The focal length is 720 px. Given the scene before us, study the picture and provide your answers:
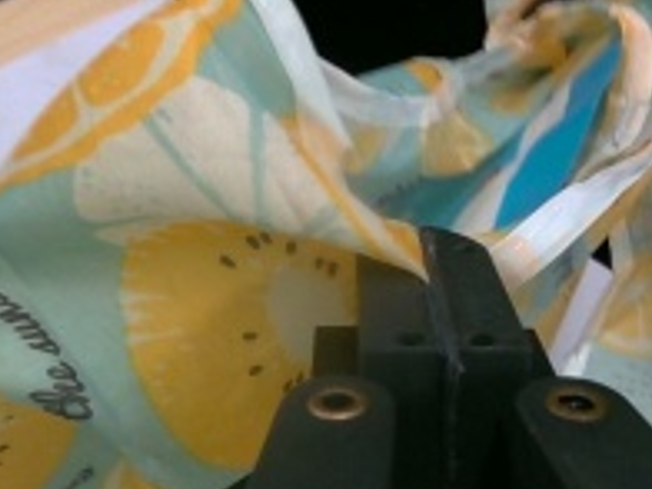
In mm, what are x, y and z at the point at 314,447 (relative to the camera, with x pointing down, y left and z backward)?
(19, 1, -66)

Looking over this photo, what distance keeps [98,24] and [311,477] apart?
51.6 centimetres

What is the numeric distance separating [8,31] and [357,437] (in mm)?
517

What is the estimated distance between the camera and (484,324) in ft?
0.277

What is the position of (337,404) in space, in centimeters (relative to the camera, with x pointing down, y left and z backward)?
(1.6, -0.1, -7.4)

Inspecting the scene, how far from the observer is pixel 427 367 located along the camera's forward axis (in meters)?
0.082

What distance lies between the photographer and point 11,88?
449mm

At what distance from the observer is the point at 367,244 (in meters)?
0.105

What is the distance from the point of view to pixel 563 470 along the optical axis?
0.061 m

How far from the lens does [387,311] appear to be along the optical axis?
9.1 centimetres

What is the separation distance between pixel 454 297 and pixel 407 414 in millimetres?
17

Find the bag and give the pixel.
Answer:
(191,294)

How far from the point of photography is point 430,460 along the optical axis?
0.270 feet

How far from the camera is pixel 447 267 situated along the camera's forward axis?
0.100 meters
